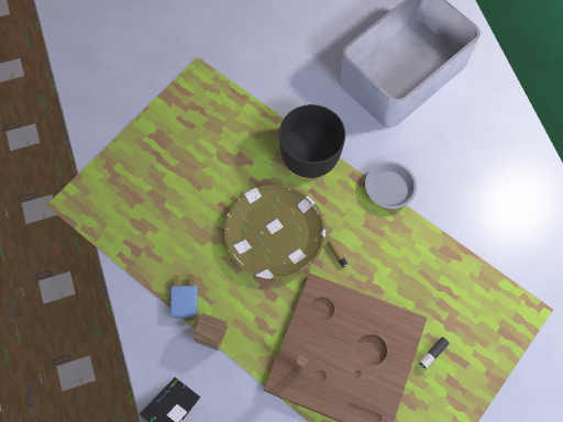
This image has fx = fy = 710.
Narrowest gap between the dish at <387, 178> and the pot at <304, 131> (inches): 1.9 in
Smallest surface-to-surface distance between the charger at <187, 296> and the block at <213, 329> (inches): 0.4 in
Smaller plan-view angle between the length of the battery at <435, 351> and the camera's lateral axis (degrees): 45°
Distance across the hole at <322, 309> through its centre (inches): 1.4 in
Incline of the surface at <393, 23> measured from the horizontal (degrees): 90°
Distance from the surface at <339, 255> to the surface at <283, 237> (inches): 3.5 in
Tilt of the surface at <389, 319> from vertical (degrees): 90°
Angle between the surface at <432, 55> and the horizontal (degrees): 0°
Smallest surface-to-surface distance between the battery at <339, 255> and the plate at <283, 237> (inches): 0.4 in
